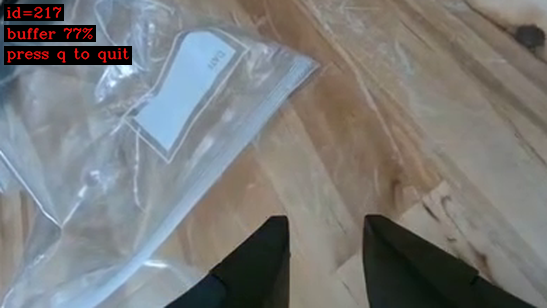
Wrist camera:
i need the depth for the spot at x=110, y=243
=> 0.214 metres.
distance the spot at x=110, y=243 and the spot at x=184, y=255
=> 0.057 metres.
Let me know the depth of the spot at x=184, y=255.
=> 0.176 metres.
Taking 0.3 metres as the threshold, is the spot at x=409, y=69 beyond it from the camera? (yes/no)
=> No.
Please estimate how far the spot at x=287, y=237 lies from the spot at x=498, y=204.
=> 0.052 metres.
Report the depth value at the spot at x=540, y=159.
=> 0.103 metres.
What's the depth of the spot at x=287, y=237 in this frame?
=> 0.093 metres.
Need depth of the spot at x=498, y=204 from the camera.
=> 0.106 metres.
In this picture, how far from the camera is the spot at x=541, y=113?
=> 0.105 metres.
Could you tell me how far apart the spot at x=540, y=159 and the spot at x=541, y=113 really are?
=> 0.011 metres.
